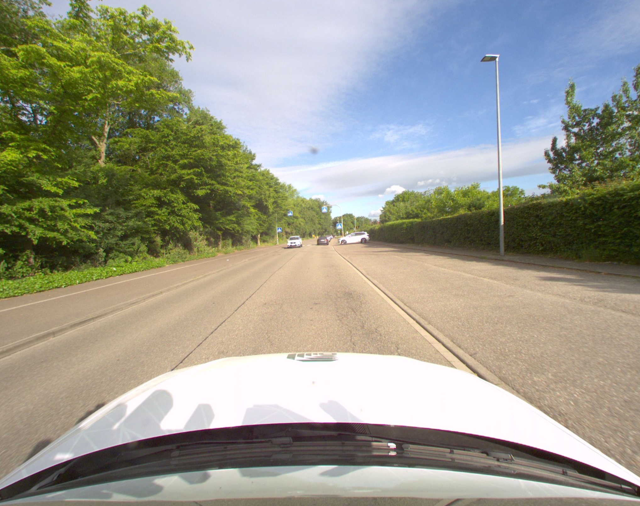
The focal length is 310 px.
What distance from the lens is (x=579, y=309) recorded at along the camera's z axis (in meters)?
5.08

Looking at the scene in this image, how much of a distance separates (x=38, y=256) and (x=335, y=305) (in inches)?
500

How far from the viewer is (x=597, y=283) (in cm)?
681

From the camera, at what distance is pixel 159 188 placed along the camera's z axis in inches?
681

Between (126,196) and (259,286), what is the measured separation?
43.5 feet

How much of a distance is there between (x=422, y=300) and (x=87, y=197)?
15.4 m

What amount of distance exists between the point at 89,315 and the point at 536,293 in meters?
9.36

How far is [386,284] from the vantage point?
880 cm

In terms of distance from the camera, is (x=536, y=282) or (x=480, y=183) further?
(x=480, y=183)

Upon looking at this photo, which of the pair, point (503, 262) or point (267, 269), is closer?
point (503, 262)

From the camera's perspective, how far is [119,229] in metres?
15.8

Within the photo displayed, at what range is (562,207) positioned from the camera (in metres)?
11.0

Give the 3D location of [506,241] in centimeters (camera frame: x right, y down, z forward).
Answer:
(858, -54, 1445)

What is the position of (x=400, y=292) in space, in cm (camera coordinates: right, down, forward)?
(192, 93, 754)

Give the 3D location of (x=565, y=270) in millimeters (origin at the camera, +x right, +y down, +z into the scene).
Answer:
(6640, 456, 8619)

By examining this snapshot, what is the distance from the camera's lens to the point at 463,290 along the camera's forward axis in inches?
285

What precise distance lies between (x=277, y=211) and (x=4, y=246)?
138ft

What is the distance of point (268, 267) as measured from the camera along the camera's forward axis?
15162 millimetres

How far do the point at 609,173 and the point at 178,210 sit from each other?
21.4m

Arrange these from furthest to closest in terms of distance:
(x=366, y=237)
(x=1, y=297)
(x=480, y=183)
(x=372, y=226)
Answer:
(x=372, y=226), (x=366, y=237), (x=480, y=183), (x=1, y=297)

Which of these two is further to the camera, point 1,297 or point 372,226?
point 372,226

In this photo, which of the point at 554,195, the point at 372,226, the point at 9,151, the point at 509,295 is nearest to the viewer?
the point at 509,295

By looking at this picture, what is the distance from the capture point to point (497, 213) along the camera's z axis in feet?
48.6
